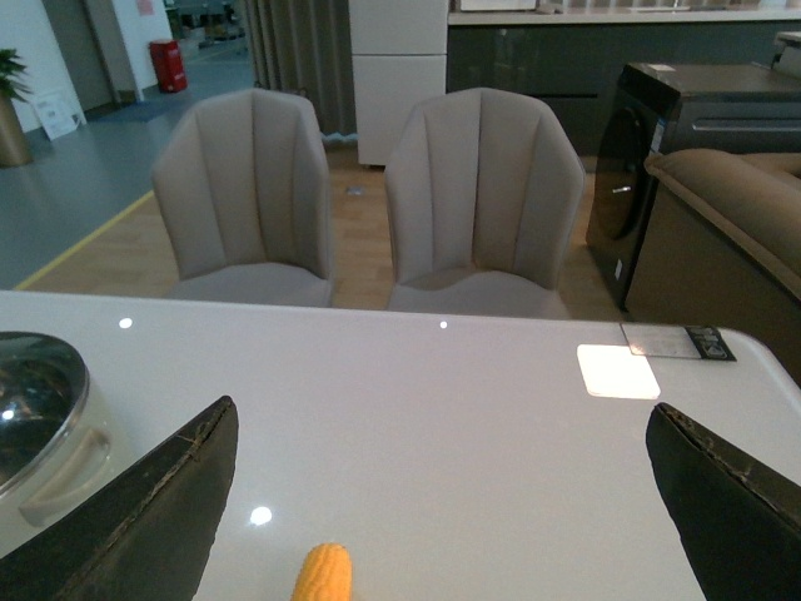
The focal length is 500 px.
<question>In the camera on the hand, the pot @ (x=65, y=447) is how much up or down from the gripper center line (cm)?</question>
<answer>21 cm down</answer>
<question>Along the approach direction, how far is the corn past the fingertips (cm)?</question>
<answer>15 cm</answer>
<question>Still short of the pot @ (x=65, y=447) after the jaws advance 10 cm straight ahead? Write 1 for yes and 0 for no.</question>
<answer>1</answer>
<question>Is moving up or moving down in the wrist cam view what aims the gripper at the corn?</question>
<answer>Down</answer>
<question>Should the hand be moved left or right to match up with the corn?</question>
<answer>Left</answer>
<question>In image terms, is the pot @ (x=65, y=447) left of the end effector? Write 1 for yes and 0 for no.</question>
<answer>1</answer>
